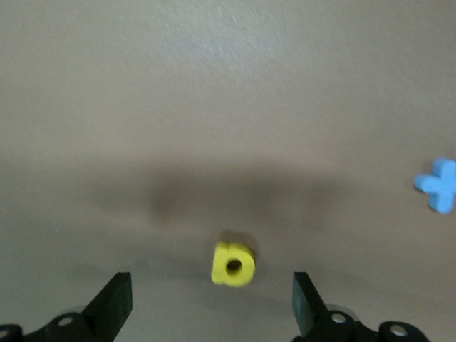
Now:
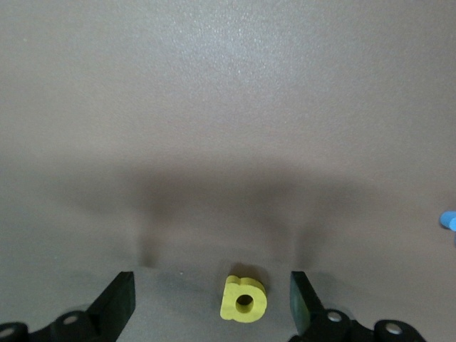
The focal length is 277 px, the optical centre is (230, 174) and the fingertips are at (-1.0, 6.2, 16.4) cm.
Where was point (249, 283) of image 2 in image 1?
[238, 248]
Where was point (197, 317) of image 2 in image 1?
[191, 282]
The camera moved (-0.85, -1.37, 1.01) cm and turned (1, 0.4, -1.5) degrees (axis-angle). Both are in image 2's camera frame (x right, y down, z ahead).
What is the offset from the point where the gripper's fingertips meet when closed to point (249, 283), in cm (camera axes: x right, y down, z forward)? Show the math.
Same point in image 1: (238, 248)
Lens distortion: small
Without the rotation = (238, 248) rotated by (-1, -0.4, 1.5) degrees = (234, 253)
Disparity in y = 253 - 283 = -30 px
Pixels from centre = 253 - 174 = 79 px
Depth = (focal length · move down - pixels from centre · move ahead) / disparity = (277 · (-1.37) - 79 · 1.01) / (-30) = (-379.49 - 79.79) / (-30) = -459.28 / (-30) = 15.3 cm
Right of the camera = (x - centre x) · depth / focal length = (249 - 230) · 15.3 / 277 = 1.0 cm
Down from the camera = (y - centre y) · depth / focal length = (283 - 174) · 15.3 / 277 = 6.0 cm
From the fingertips = (right, down, depth) - fingertips = (1.0, 6.0, 15.3) - (-1.0, 6.2, 16.4) = (2.0, -0.2, -1.1) cm
Would closing now pinch that exact spot? maybe
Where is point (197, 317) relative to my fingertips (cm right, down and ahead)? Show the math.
Same point in image 1: (191, 282)
Lens distortion: small
Without the rotation = (191, 282) rotated by (-1, -0.4, 1.5) degrees = (186, 287)
Disparity in y = 287 - 317 = -30 px
Pixels from centre = 287 - 174 = 113 px
Depth = (focal length · move down - pixels from centre · move ahead) / disparity = (277 · (-1.37) - 113 · 1.01) / (-30) = (-379.49 - 114.13) / (-30) = -493.62 / (-30) = 16.5 cm
Right of the camera = (x - centre x) · depth / focal length = (197 - 230) · 16.5 / 277 = -2.0 cm
Down from the camera = (y - centre y) · depth / focal length = (317 - 174) · 16.5 / 277 = 8.5 cm
From the fingertips = (right, down, depth) - fingertips = (-2.0, 8.5, 16.5) - (-1.0, 6.2, 16.4) = (-1.0, 2.3, 0.1) cm
Would closing now pinch that exact spot? no
